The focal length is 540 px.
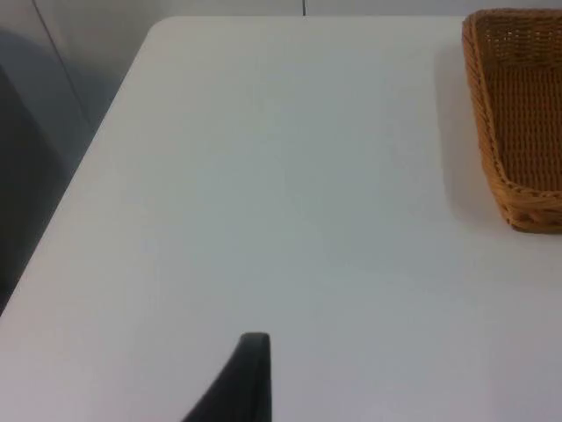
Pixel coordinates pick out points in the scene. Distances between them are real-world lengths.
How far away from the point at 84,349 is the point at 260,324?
14.4cm

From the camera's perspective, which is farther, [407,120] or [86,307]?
[407,120]

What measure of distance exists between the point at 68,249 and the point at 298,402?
0.869 ft

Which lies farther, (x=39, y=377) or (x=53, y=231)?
(x=53, y=231)

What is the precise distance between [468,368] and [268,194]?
9.68 inches

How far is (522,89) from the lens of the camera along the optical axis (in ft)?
1.974

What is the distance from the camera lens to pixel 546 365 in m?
0.409

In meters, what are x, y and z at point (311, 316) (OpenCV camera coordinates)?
(0.022, 0.081, 0.449)

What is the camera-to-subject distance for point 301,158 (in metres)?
0.572

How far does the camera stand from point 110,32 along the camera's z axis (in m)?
0.811

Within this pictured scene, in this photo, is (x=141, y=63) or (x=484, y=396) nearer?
(x=484, y=396)

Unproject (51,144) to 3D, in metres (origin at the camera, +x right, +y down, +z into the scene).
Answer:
(-0.437, -0.141, 1.015)

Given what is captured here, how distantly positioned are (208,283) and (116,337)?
0.087 meters

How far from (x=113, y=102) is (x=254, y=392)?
0.629 m

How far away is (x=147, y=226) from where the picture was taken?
525 millimetres

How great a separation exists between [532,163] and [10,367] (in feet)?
1.649

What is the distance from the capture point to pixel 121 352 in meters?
0.440

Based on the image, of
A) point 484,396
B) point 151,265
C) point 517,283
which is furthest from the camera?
point 151,265

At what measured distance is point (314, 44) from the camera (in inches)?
27.89

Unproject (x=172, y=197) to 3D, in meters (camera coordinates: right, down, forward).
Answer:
(-0.114, -0.023, 0.548)

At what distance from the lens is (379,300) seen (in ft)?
1.494

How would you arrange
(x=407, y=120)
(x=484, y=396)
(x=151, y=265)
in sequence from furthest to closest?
(x=407, y=120)
(x=151, y=265)
(x=484, y=396)

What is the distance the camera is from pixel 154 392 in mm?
415
